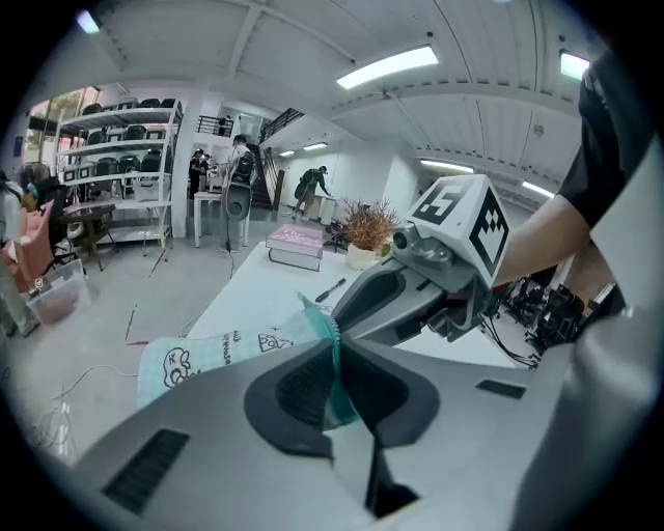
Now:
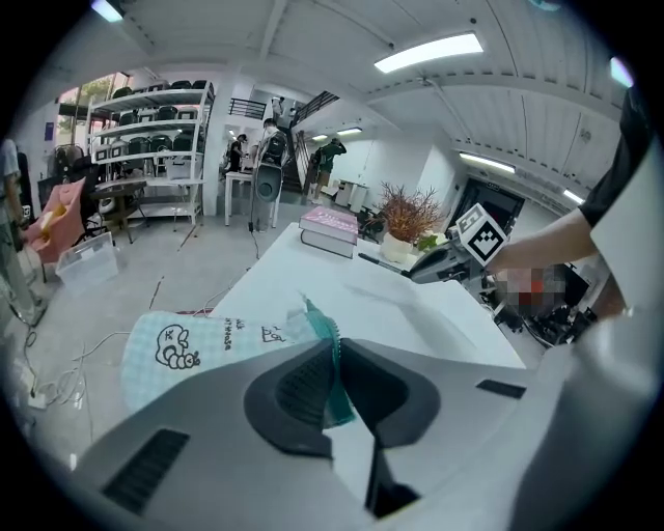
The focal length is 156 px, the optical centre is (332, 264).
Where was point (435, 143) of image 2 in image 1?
[397, 153]
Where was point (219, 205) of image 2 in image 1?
[188, 227]
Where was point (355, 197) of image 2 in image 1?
[324, 210]
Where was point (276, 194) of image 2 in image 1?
[246, 212]
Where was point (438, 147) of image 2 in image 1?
[400, 156]
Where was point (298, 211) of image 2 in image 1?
[268, 227]
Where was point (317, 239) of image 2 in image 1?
[285, 255]
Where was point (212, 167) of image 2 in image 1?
[180, 188]
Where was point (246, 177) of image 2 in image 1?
[215, 197]
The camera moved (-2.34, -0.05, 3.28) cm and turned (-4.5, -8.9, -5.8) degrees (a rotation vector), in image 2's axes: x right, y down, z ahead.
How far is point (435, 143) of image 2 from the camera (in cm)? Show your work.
In image 1: (397, 153)
Lens distortion: too large to triangulate
Estimated depth ≈ 232.7 cm
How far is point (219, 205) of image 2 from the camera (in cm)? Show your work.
In image 1: (188, 227)
Lens distortion: too large to triangulate
Estimated depth ≈ 232.4 cm
